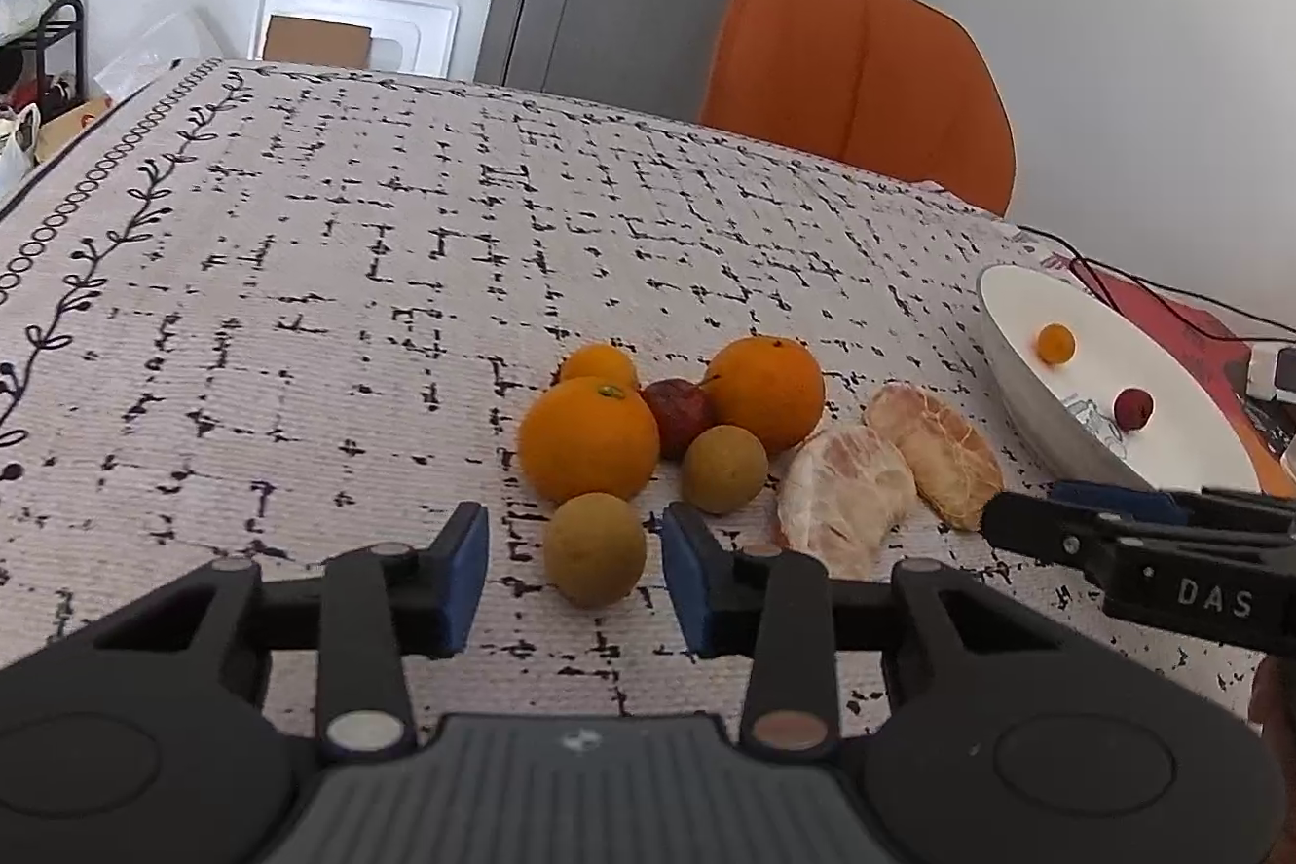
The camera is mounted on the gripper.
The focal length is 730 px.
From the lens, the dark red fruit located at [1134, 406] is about 0.311 m away.
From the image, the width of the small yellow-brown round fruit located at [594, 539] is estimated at 0.025 m.
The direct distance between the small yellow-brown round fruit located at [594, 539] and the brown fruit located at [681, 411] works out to 0.063 m.
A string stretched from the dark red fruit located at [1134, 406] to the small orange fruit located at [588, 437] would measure 0.327 m.
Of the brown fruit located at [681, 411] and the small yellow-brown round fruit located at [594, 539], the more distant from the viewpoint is the brown fruit.
